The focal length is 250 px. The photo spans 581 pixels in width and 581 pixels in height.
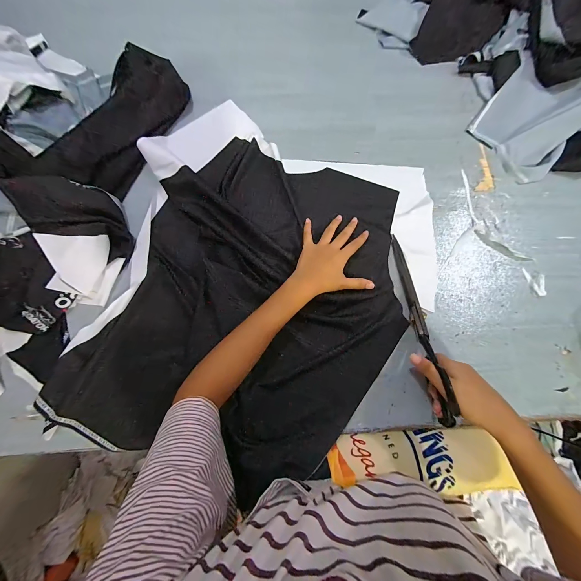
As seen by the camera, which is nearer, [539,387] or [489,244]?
[539,387]

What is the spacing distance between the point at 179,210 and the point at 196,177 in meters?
0.07

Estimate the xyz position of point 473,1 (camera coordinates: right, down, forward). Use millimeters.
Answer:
(386, -611, 536)

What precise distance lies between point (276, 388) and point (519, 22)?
854 millimetres

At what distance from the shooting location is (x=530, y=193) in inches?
18.92

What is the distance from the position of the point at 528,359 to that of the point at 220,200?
0.58 m

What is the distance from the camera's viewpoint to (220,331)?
0.40 m

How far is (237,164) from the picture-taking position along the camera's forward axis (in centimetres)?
46.6

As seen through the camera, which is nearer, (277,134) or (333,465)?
(333,465)

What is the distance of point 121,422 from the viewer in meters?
0.36

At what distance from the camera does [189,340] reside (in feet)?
1.30

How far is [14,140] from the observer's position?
0.42 metres

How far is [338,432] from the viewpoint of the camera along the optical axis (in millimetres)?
369

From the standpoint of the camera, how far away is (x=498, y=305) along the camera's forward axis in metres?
0.43

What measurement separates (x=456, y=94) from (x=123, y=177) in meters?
0.69

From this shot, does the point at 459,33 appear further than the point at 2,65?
Yes

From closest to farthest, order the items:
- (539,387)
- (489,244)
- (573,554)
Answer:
(573,554), (539,387), (489,244)

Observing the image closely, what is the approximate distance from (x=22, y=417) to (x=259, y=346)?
14.09 inches

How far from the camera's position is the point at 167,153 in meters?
0.46

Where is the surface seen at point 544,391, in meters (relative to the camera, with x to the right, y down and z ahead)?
(0.398, 0.158, 0.397)

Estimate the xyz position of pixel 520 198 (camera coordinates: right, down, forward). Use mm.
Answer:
(434, -174, 478)

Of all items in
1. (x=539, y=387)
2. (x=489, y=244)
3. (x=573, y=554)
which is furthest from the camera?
(x=489, y=244)

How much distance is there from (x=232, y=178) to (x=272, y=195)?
0.08m
